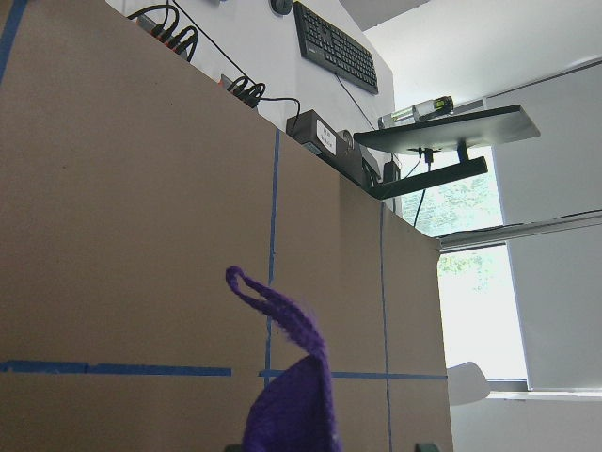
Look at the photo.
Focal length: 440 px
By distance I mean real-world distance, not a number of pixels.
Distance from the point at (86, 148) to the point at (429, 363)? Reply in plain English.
approx 39.0 inches
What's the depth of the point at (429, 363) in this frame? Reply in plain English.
About 45.1 inches from the camera.
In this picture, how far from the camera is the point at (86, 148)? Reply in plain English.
Around 17.7 inches.
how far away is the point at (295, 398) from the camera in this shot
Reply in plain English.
6.5 inches from the camera.
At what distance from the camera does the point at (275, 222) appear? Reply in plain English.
Roughly 27.3 inches from the viewpoint.
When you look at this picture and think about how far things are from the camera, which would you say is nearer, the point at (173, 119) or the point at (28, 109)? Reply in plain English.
I'd say the point at (28, 109).
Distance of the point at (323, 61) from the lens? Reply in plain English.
45.3 inches or so.
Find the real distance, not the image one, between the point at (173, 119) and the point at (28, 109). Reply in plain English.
The distance is about 6.9 inches.
